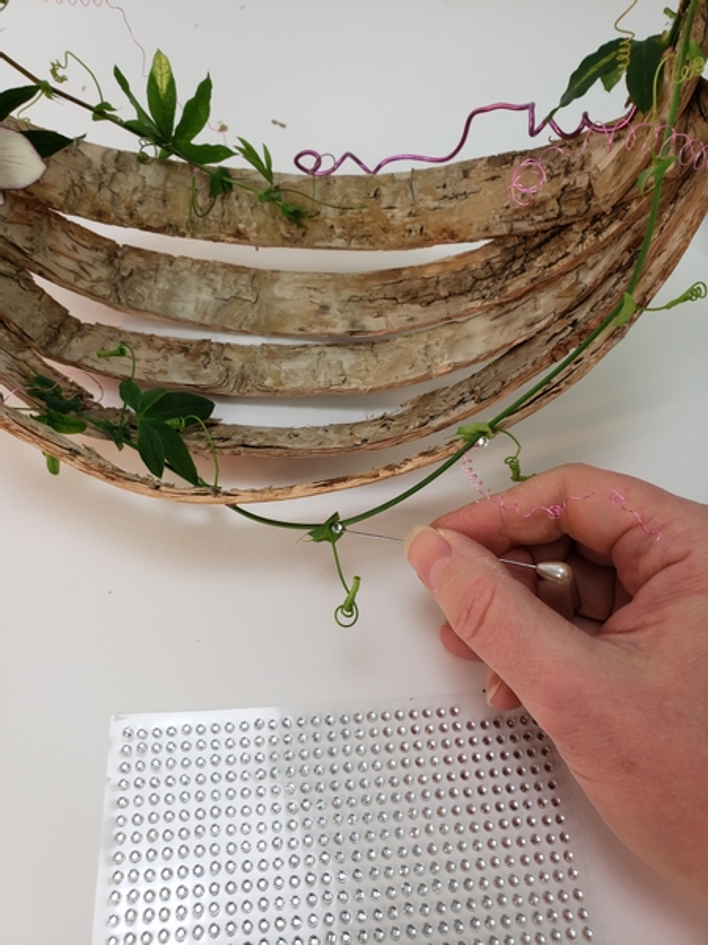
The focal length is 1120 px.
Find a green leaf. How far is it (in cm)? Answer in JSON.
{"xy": [162, 95], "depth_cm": 39.0}
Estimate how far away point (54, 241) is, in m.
0.421
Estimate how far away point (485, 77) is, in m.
0.558
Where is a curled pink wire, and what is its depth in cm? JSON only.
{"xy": [461, 144], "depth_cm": 40.7}
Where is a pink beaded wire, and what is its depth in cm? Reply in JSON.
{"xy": [553, 509], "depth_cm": 40.2}
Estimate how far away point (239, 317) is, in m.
0.439
